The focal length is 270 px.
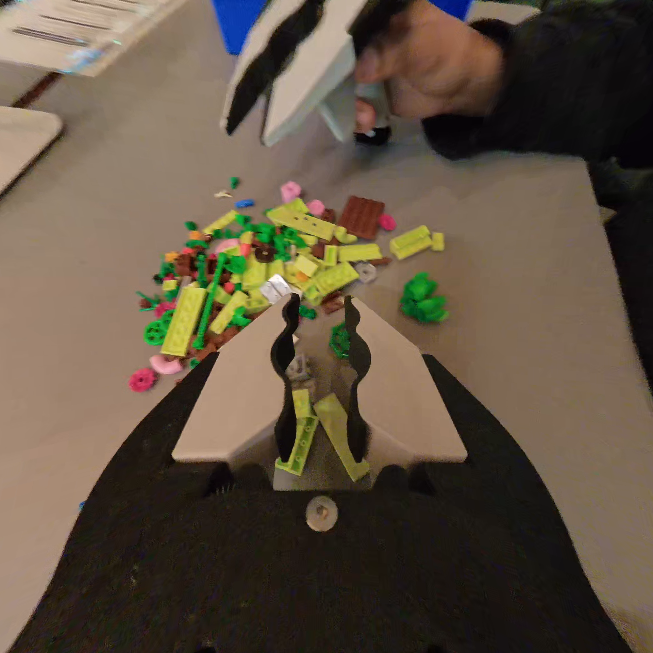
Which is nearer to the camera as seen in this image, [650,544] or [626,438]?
[650,544]

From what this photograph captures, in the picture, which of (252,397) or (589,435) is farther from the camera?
(589,435)

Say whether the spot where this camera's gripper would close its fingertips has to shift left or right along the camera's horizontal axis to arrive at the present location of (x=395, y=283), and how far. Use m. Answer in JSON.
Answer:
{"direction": "right", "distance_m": 0.052}

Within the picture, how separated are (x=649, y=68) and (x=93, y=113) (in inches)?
20.36

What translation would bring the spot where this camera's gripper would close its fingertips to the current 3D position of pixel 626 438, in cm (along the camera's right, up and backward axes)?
(18.1, -8.2, -1.3)

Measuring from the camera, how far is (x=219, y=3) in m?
0.298

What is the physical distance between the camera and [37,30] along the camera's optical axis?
361mm

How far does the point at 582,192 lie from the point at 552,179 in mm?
28

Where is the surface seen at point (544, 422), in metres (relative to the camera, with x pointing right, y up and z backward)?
(0.135, -0.059, -0.169)

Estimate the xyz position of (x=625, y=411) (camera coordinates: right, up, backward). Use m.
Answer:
(0.188, -0.053, -0.172)

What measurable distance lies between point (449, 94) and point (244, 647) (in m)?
0.314

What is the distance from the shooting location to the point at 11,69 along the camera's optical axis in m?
0.325

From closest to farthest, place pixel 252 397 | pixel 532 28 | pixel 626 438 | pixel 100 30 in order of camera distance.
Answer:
pixel 252 397 → pixel 626 438 → pixel 532 28 → pixel 100 30

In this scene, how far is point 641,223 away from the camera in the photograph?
0.208 metres

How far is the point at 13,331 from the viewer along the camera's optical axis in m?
0.189

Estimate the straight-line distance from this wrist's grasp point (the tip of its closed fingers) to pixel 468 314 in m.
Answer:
0.114

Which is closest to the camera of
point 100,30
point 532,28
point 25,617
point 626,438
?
point 25,617

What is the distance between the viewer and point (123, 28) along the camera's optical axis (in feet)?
1.204

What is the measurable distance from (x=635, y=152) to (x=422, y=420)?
1.294 ft

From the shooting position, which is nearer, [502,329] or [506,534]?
[506,534]

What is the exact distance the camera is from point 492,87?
0.227m

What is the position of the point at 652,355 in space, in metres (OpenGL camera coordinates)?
(0.213, -0.019, -0.179)

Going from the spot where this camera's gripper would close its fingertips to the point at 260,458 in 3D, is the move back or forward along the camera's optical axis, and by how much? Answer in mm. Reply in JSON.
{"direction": "back", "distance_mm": 84}

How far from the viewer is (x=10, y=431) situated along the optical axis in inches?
6.43

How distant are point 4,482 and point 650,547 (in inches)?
13.83

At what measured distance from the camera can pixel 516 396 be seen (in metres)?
0.176

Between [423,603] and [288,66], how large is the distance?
206 mm
